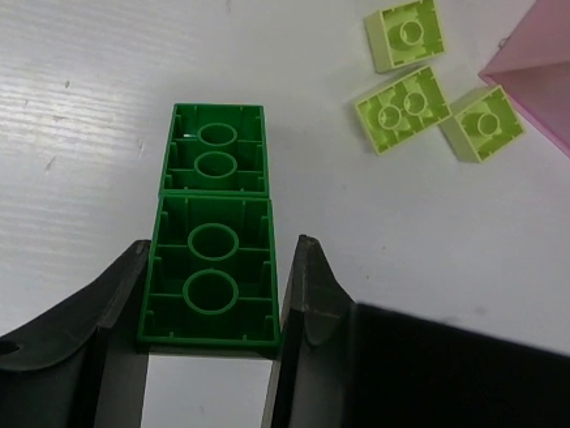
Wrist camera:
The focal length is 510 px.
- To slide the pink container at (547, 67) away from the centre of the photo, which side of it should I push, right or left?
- Left
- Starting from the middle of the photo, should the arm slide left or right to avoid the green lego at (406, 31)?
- Left
